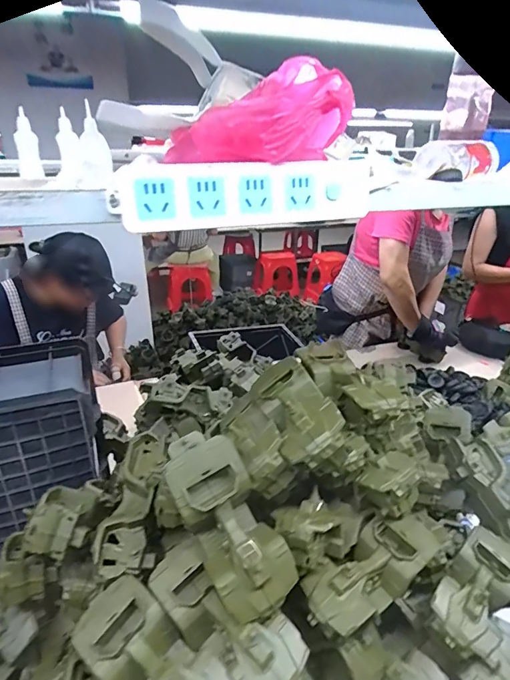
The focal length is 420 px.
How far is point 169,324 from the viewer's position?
282.4cm

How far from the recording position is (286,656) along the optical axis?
383 millimetres

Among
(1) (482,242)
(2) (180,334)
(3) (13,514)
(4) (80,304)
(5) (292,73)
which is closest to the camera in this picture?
(5) (292,73)

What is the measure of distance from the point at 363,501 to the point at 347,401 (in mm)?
135

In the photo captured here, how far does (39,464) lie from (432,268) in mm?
1303

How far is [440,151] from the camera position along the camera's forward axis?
54.2 cm

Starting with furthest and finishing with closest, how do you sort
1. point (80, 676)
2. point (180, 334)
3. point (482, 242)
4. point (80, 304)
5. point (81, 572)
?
point (180, 334) → point (482, 242) → point (80, 304) → point (81, 572) → point (80, 676)

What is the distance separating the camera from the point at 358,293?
60.61 inches

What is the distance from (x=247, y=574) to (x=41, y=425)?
1.297 ft

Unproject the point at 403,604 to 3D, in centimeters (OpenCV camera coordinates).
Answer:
(19.9, 35.5, 55.9)

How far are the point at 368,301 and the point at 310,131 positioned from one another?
123.8 centimetres

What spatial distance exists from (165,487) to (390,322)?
126.9 centimetres

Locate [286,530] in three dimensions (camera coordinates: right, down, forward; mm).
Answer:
(36, 216, 473)

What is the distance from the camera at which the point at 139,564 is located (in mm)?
464

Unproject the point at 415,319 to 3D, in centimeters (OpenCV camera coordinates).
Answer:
(52.3, -6.6, 136.1)

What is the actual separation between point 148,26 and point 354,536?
2.103ft

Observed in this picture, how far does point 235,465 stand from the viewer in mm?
447

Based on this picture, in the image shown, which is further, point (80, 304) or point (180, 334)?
point (180, 334)

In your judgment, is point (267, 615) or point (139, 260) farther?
point (139, 260)

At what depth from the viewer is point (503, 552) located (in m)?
0.579

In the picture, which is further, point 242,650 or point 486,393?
point 486,393

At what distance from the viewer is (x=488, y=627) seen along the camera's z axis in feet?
1.611

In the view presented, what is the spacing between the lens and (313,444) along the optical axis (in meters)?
0.442
